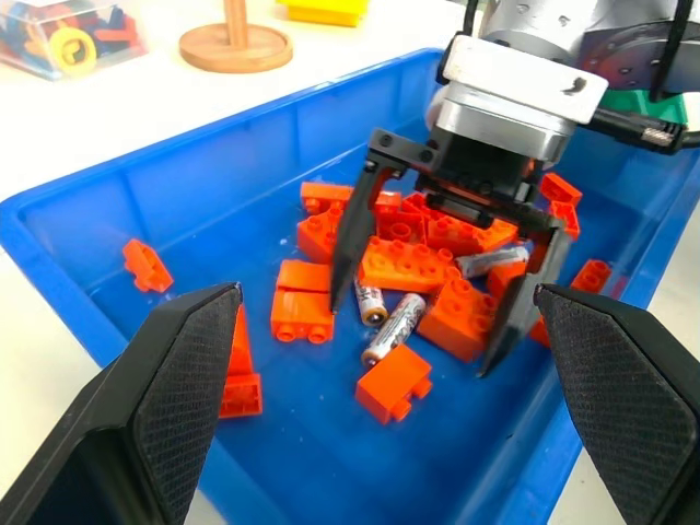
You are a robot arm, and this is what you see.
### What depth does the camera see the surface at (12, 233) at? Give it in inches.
roughly 7.0 in

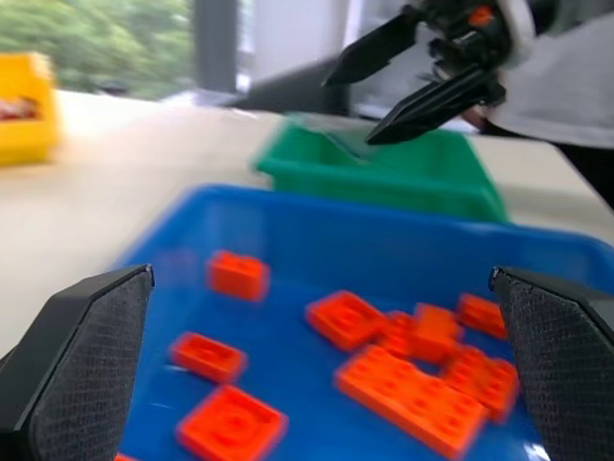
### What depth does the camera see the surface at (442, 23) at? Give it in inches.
roughly 11.7 in

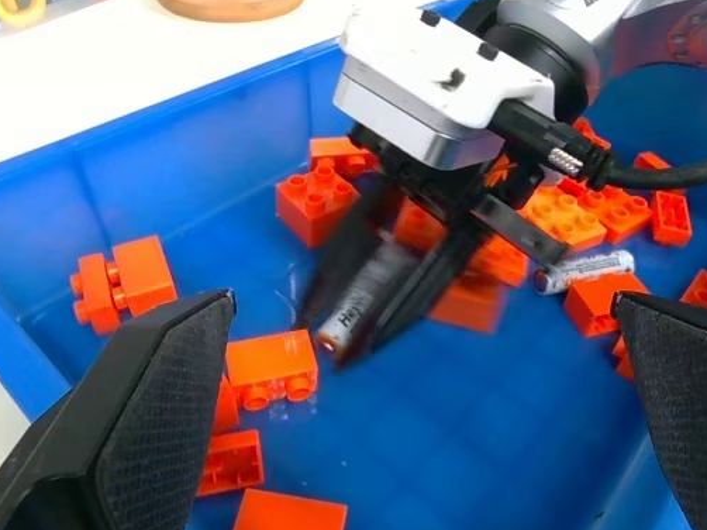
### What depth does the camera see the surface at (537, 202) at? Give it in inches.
roughly 10.6 in

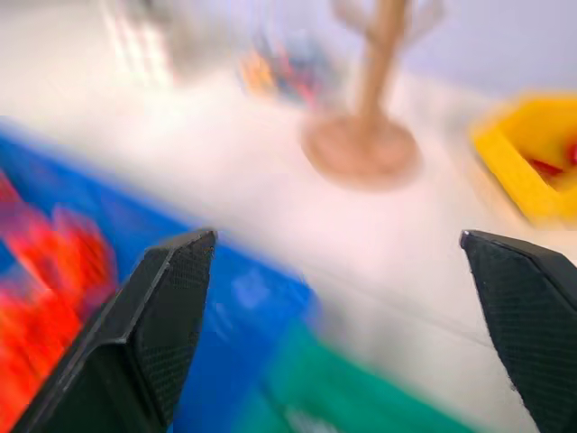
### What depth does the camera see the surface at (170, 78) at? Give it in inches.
roughly 18.5 in

